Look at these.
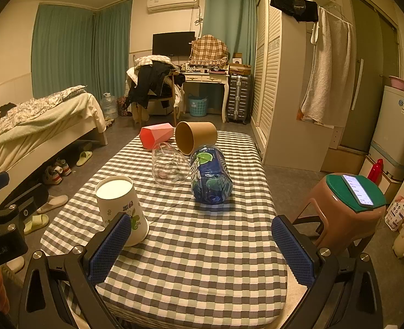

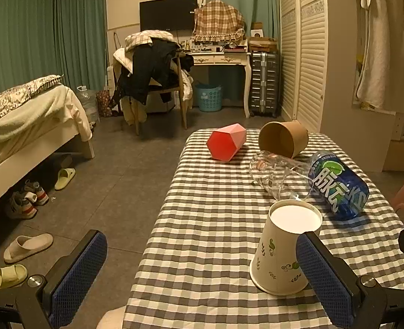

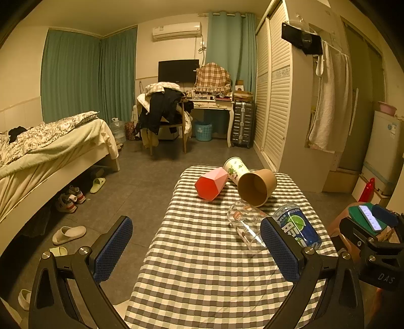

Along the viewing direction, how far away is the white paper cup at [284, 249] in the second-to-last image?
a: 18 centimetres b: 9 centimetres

a

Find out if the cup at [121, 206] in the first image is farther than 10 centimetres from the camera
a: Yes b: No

a

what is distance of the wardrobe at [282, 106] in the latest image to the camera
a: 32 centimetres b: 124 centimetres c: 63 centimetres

b

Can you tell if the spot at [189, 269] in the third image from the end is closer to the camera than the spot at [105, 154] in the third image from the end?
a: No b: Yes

b

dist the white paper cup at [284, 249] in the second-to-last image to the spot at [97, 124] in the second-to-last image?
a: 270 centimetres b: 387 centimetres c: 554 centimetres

a

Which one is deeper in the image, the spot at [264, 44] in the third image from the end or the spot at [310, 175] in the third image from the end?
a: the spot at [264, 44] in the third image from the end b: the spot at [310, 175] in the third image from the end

a

